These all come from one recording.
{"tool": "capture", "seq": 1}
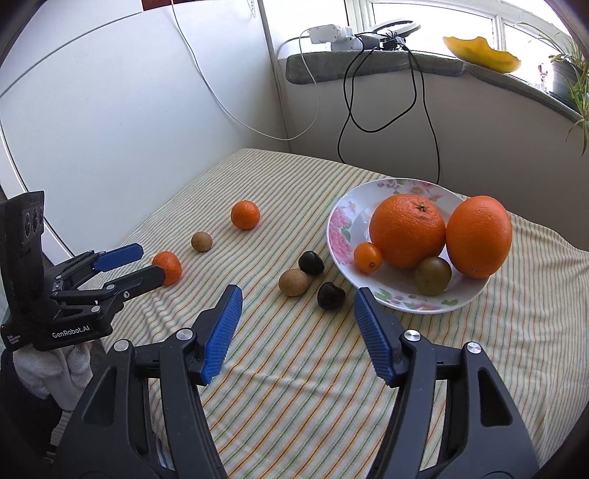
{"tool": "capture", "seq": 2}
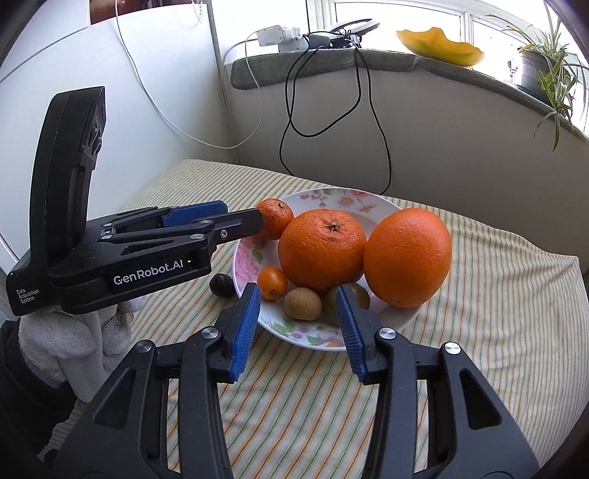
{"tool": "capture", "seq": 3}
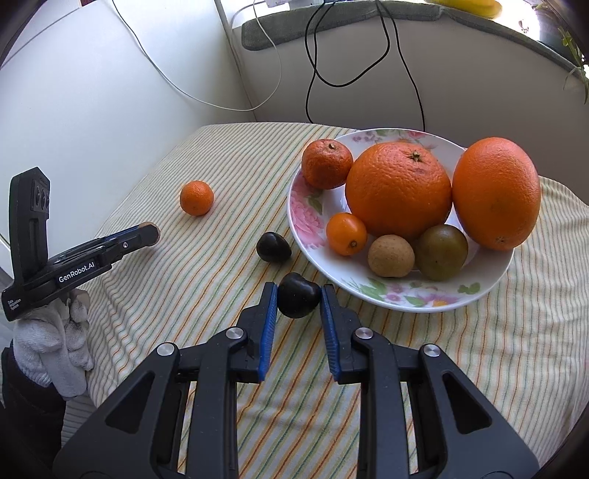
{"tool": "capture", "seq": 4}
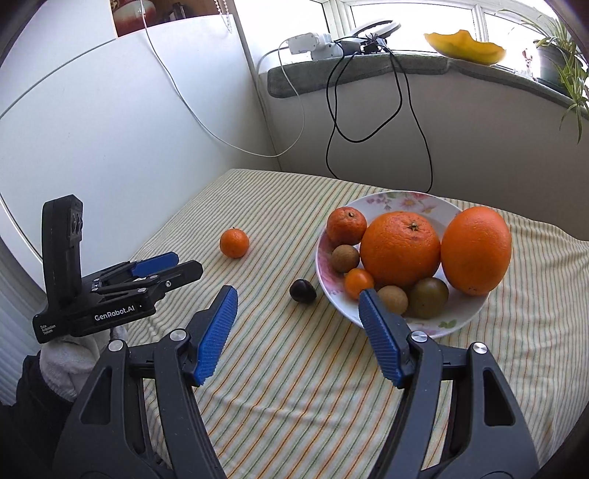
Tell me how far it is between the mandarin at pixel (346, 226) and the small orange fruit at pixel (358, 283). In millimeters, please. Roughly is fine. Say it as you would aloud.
Fifty-four millimetres.

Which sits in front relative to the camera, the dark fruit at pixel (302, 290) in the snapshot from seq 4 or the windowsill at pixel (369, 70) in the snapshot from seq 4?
The dark fruit.

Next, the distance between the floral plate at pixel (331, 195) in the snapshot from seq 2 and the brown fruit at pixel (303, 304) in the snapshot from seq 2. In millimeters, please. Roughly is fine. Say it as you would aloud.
One hundred thirty-six millimetres.

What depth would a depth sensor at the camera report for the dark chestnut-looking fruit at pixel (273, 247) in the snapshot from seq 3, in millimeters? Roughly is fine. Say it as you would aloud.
One hundred fifty-five millimetres.

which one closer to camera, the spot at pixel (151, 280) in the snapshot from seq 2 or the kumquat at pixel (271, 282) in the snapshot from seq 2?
The spot at pixel (151, 280) in the snapshot from seq 2.

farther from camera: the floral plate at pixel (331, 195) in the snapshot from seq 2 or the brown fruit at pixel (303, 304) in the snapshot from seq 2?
The floral plate.

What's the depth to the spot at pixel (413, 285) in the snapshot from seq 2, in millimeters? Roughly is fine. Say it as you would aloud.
One hundred twenty millimetres.

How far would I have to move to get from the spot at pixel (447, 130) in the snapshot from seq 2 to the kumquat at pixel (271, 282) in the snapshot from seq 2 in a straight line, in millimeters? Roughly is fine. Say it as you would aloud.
Three hundred ninety-eight millimetres.

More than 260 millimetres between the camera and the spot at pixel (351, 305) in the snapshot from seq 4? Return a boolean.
False

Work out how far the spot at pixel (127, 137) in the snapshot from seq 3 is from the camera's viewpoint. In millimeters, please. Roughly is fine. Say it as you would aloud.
Two hundred eighty-eight millimetres.

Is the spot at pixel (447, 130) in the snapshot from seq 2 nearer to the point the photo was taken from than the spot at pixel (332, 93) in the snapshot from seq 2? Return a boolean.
True

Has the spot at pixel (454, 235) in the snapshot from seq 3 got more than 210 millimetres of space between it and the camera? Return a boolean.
False

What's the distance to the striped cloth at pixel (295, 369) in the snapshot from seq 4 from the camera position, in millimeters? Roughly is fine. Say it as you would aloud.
One hundred sixty millimetres.

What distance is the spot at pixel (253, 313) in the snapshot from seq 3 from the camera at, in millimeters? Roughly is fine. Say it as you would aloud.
Ninety-two millimetres.

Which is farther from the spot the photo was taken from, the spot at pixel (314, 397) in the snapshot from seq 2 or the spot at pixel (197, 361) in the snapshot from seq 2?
The spot at pixel (314, 397) in the snapshot from seq 2.

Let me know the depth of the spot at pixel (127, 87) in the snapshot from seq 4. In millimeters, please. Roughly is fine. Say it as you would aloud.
Two hundred fifty-two millimetres.

